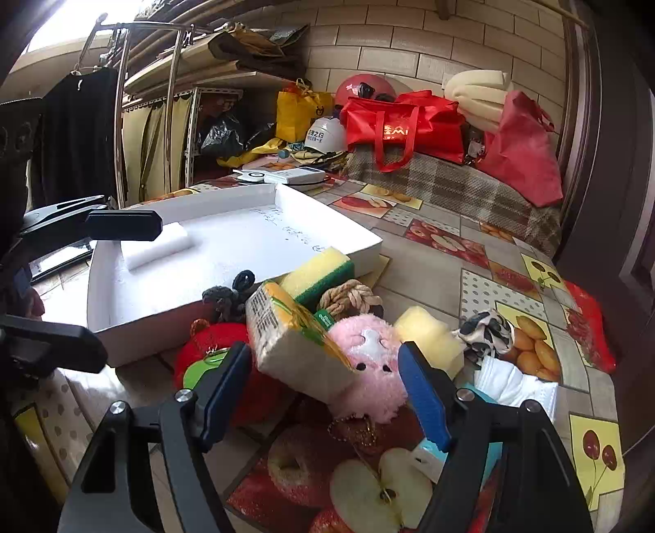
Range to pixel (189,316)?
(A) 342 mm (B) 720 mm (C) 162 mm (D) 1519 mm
(C)
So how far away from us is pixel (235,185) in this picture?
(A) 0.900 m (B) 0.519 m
(B)
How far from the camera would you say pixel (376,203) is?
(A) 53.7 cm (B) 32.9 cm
(A)
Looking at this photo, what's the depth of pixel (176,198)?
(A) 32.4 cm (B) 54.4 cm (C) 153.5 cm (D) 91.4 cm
(A)
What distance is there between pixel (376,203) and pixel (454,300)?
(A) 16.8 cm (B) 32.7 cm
(B)
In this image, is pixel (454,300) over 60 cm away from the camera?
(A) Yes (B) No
(B)
